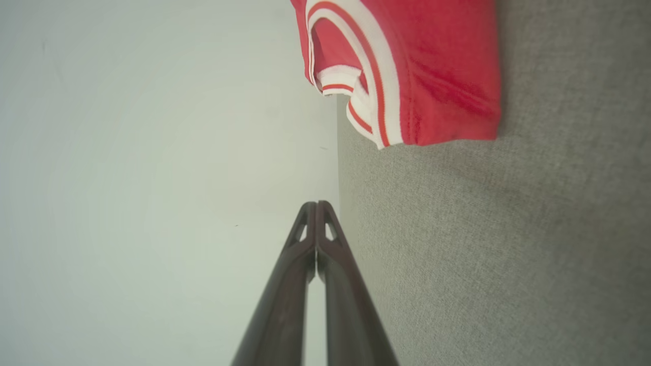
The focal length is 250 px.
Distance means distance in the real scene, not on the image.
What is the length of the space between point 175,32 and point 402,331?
1.764ft

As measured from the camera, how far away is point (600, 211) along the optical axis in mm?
84

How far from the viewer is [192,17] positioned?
40.3 cm

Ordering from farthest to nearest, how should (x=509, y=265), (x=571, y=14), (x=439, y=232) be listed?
1. (x=439, y=232)
2. (x=509, y=265)
3. (x=571, y=14)

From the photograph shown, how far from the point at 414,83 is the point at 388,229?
17.1 centimetres

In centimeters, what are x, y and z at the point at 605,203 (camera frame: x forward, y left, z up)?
(8.2, -9.8, -0.7)

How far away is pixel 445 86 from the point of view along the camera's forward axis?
0.360 ft

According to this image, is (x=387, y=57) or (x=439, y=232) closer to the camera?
(x=387, y=57)

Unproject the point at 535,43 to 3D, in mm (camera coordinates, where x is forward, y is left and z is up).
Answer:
(97, -86, 56)

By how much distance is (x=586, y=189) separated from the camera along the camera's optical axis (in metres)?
0.088

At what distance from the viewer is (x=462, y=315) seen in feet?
0.528

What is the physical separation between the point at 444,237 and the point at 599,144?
0.104m

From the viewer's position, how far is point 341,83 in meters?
0.181

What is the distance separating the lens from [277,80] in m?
0.479

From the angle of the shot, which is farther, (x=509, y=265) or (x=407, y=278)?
(x=407, y=278)

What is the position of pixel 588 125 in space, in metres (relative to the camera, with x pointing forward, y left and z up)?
(0.084, -0.093, 0.020)

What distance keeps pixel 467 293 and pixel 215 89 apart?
1.585 feet

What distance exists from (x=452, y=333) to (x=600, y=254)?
0.386ft

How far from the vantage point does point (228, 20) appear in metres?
0.418

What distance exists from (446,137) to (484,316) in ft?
0.360

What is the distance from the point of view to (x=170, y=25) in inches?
15.74

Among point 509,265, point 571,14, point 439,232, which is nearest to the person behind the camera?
point 571,14

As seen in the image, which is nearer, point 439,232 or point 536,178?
point 536,178
